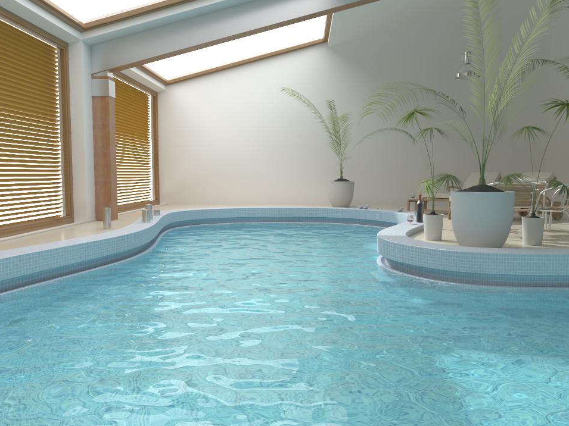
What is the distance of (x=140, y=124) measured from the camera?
13.4m

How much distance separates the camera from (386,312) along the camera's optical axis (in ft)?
13.8

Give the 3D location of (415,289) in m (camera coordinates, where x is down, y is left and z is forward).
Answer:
(0.73, -1.24, 5.02)

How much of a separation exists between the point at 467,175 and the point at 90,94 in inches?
376

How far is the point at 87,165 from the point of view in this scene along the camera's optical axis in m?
9.05

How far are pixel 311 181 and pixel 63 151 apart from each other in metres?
6.86

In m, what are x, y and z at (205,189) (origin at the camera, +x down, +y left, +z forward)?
(-0.64, 2.13, 14.27)

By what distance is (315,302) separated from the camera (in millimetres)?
4498

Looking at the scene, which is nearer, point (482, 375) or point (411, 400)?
point (411, 400)

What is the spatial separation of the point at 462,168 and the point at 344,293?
10.2m

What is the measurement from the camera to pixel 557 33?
13.3 m

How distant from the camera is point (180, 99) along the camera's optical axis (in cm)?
1412

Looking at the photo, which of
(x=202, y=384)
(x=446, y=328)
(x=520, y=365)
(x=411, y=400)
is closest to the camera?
(x=411, y=400)

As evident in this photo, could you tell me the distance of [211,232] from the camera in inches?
384

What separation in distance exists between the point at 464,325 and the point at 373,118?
421 inches

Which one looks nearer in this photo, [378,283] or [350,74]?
[378,283]

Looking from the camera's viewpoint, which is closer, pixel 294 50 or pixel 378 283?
pixel 378 283

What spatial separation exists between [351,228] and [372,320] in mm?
6642

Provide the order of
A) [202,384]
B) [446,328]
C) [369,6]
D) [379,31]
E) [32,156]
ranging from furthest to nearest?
1. [379,31]
2. [369,6]
3. [32,156]
4. [446,328]
5. [202,384]

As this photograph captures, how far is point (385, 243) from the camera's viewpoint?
20.0 feet

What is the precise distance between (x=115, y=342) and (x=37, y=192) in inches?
223

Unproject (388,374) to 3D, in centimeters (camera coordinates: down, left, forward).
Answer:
(89, -57, 289)

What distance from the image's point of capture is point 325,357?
3155 mm
